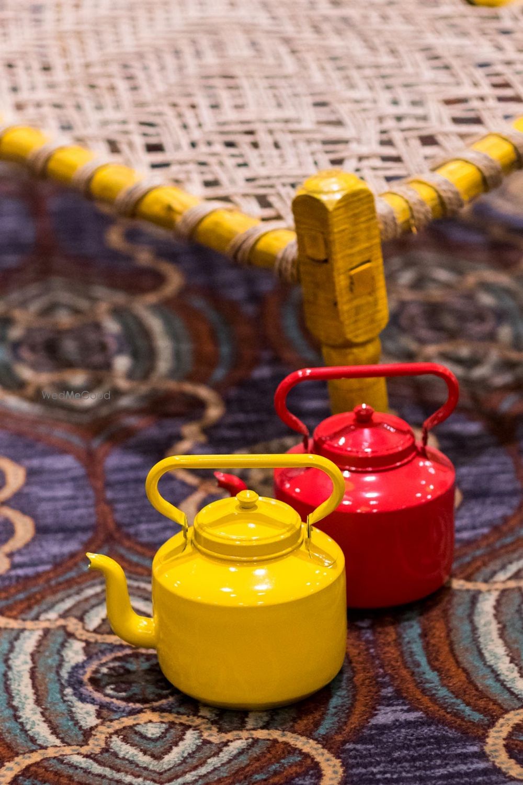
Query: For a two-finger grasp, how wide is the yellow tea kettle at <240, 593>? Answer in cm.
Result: 17.5 centimeters.
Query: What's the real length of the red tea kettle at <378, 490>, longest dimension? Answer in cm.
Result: 18.6 centimeters.
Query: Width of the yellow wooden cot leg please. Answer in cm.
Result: 6.3 centimeters.
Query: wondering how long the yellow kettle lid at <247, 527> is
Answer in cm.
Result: 7.6 centimeters.
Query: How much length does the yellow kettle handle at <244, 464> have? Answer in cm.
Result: 13.9 centimeters.
